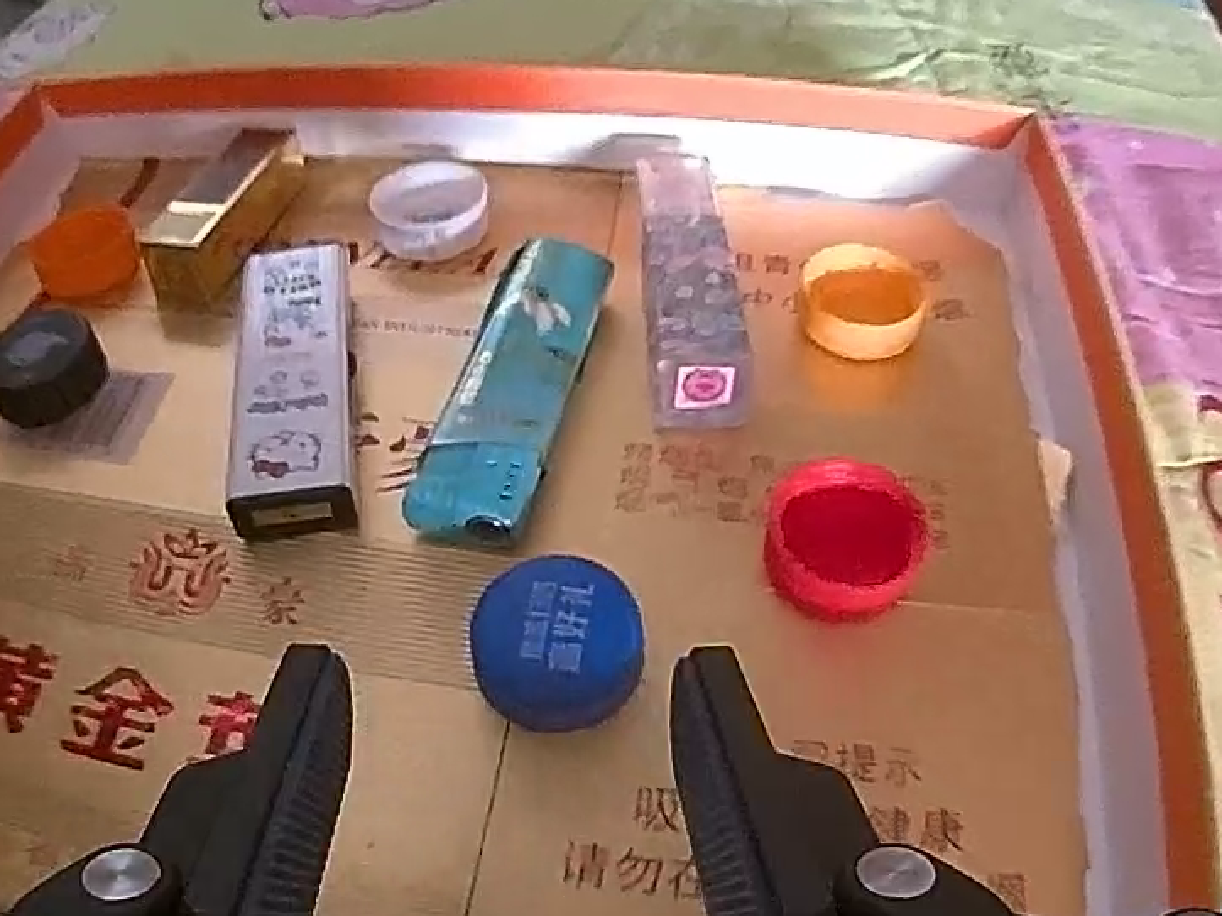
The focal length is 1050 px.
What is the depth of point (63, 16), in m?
0.42
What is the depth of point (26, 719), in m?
0.18
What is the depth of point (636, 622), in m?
0.17
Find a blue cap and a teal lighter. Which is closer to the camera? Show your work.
Blue cap: at (560, 622), depth ≈ 17.1 cm
Teal lighter: at (485, 455), depth ≈ 19.7 cm
Compare the depths: 17.1 < 19.7
Closer: blue cap
